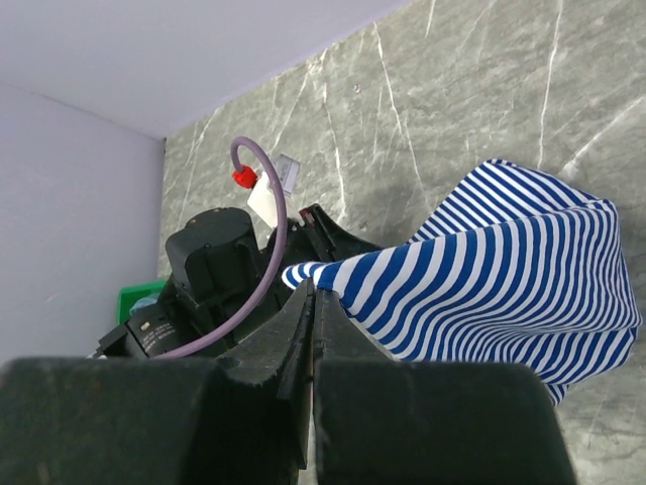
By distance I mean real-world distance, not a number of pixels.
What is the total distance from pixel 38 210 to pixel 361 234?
0.60 meters

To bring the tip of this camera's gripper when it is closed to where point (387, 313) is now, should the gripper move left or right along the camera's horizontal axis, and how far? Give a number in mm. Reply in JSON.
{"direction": "right", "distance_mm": 28}

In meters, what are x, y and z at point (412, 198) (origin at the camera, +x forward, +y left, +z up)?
(0.471, -0.096, 0.050)

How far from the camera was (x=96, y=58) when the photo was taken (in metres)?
0.62

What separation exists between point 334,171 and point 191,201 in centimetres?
35.0

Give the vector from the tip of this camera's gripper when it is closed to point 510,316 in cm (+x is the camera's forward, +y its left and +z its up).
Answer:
(6.3, -10.1, -2.2)

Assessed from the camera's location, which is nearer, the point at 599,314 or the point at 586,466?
the point at 599,314

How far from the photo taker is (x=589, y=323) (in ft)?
0.85

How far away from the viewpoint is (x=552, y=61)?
39.5cm

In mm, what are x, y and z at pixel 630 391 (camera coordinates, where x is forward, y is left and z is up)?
(322, -245, -123)

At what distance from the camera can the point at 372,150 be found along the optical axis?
515mm

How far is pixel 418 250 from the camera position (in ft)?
0.55

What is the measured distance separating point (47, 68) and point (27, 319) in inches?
16.66

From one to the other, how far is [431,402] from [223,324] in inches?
12.16

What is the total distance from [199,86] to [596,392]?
714mm

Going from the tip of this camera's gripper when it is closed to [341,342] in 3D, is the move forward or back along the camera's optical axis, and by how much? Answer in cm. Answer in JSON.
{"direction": "back", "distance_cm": 6.2}

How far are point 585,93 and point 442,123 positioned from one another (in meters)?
0.14

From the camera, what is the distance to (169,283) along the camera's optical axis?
1.160 feet

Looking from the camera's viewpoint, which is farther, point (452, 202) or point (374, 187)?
point (374, 187)

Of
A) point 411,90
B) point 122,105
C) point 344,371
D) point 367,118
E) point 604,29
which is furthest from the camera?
point 122,105

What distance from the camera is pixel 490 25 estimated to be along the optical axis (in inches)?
17.34

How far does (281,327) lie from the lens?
9.7cm

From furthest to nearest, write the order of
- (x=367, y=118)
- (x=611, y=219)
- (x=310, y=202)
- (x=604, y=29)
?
(x=310, y=202) > (x=367, y=118) > (x=604, y=29) > (x=611, y=219)

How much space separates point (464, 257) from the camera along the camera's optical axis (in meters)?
0.18

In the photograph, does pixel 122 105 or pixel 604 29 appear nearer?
pixel 604 29

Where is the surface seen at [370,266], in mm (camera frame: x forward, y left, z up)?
(157, -16, -10)

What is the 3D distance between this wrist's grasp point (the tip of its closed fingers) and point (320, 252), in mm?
240
